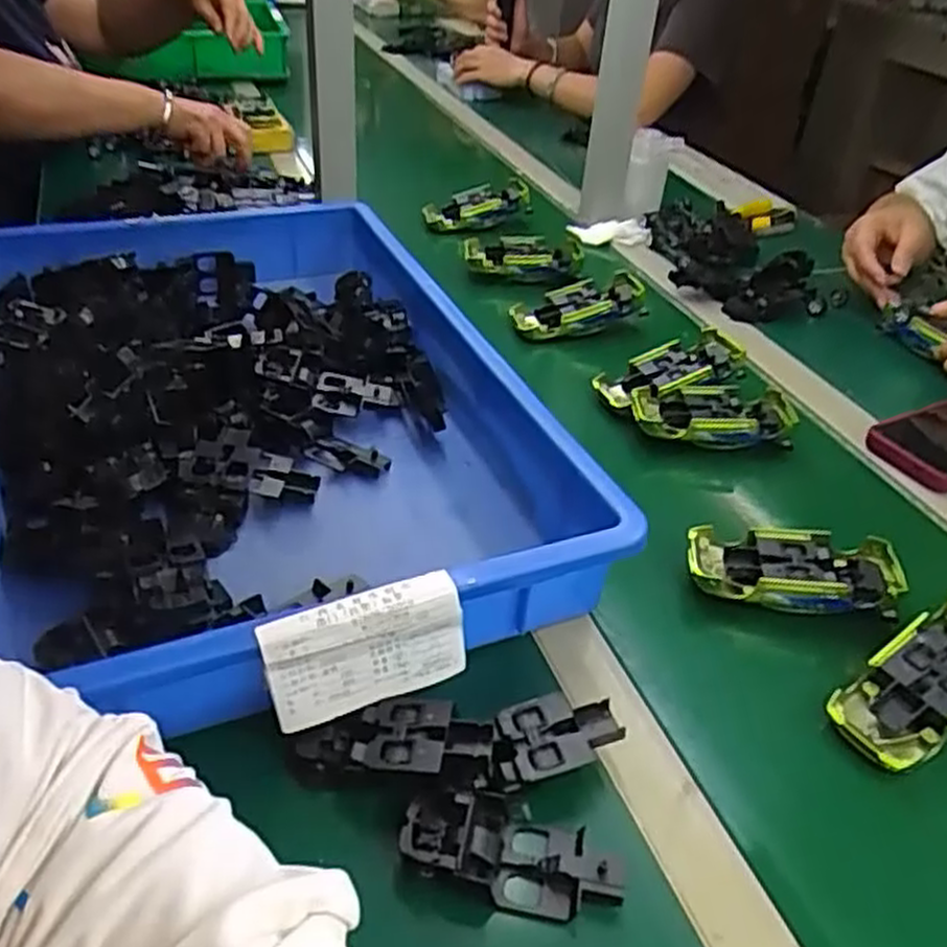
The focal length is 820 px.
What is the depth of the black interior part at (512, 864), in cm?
38.6
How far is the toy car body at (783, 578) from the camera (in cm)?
54.5
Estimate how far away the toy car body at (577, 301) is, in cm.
82.7
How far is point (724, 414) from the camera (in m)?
0.68
